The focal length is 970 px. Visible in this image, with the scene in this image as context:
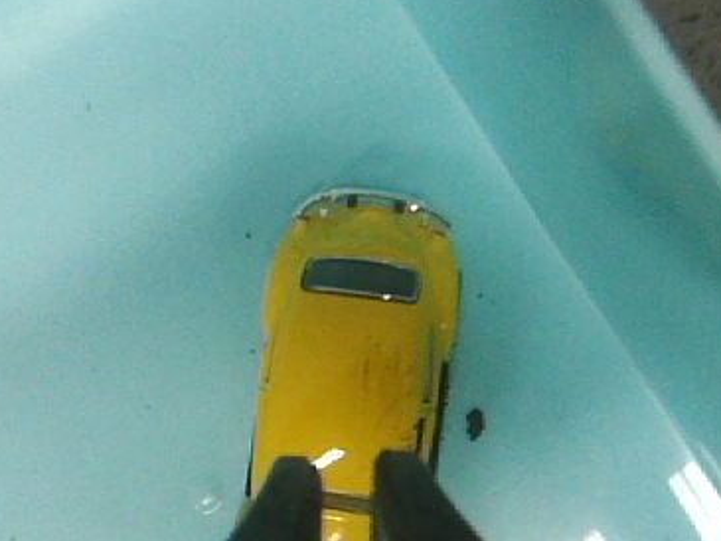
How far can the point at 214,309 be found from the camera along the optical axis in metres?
0.246

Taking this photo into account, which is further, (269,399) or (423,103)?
(423,103)

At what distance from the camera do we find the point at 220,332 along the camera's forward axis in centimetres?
24.6

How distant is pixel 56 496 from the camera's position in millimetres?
244

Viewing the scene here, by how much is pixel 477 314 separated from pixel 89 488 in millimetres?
107

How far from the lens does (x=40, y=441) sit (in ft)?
0.805

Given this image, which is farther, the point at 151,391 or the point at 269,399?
the point at 151,391

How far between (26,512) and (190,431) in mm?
46

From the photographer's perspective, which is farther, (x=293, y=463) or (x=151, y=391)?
(x=151, y=391)

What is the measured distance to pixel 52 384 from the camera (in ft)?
0.809

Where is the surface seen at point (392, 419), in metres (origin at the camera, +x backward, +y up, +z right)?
(-0.207, -0.032, 0.007)

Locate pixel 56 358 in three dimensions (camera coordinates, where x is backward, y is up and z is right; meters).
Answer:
(-0.247, -0.022, -0.078)

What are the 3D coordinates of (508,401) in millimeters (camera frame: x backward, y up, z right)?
(-240, -32, 37)

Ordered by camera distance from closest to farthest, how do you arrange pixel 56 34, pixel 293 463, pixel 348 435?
pixel 293 463, pixel 348 435, pixel 56 34

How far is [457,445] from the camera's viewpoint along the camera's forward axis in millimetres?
240

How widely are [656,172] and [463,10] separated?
73 mm

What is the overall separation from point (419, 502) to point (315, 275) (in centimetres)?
12.2

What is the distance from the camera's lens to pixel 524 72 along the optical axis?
222 millimetres

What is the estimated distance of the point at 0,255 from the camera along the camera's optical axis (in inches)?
9.86

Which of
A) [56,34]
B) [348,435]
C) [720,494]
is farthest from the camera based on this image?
[56,34]

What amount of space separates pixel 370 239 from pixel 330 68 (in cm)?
5.4

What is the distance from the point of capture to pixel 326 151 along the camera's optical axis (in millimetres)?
249

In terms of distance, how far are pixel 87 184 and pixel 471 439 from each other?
117mm
